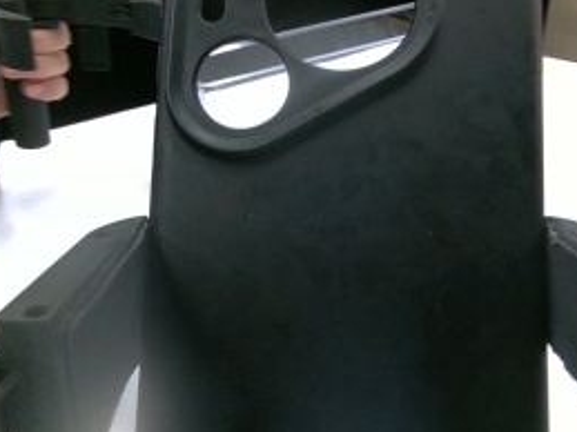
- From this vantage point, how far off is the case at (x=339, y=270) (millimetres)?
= 82
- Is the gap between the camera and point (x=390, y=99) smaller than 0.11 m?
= yes
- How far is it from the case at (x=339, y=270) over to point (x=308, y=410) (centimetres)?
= 2.4
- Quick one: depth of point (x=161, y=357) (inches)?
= 3.3
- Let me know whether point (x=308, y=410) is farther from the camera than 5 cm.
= yes
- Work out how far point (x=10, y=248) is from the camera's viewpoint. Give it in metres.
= 0.323
